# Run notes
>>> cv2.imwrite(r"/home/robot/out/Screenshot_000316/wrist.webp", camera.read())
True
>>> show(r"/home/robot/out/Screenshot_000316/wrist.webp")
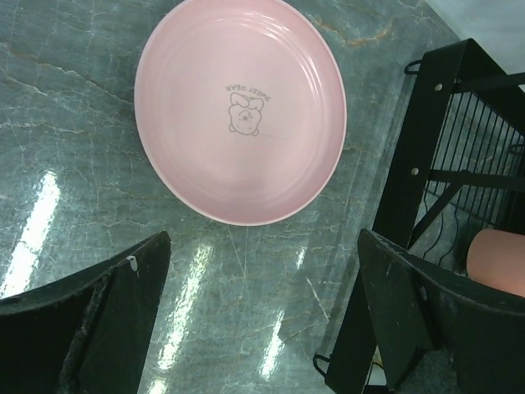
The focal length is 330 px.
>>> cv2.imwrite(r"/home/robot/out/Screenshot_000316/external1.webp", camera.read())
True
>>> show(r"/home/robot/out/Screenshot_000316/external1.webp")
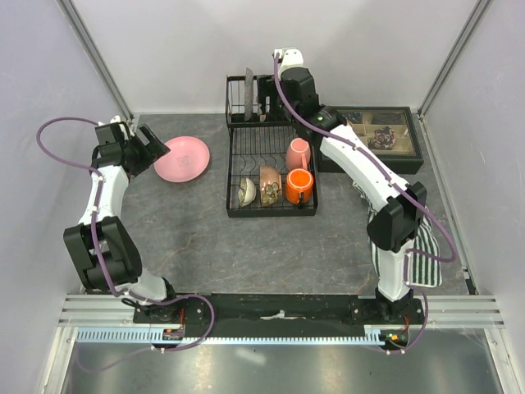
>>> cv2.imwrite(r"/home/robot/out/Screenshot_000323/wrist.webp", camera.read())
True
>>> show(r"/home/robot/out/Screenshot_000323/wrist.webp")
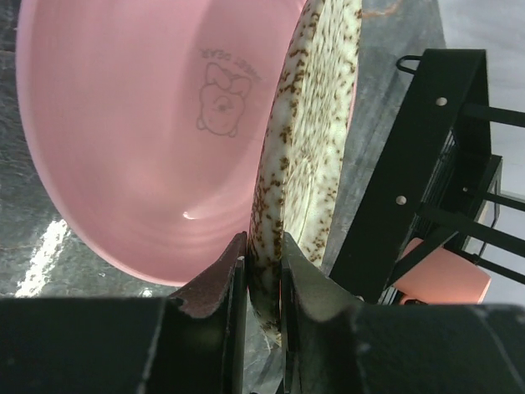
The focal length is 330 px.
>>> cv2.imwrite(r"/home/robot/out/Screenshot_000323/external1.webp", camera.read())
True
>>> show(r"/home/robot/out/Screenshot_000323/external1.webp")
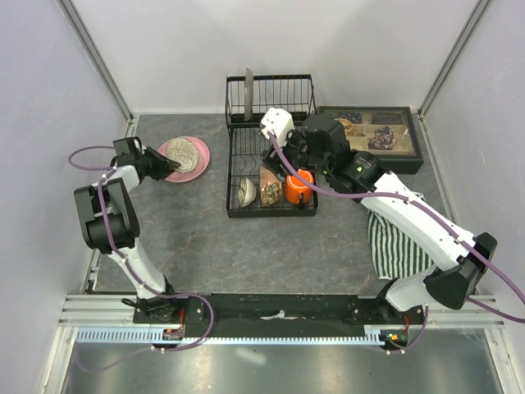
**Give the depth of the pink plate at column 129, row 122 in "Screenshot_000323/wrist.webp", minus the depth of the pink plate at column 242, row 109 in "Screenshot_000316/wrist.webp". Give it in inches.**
-6.0

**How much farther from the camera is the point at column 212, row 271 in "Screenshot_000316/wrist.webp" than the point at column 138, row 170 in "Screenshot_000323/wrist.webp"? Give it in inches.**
5.9

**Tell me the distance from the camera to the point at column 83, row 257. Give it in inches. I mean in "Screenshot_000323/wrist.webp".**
6.2

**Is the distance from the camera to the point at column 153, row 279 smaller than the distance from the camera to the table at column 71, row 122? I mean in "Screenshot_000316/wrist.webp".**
Yes.

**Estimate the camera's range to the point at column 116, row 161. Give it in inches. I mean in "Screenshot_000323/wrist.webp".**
5.9

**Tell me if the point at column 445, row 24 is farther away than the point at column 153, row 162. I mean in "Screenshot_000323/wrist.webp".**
Yes.

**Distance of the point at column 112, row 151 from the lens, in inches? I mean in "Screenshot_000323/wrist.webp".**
5.8

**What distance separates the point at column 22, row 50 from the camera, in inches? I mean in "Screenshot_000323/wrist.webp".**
3.8

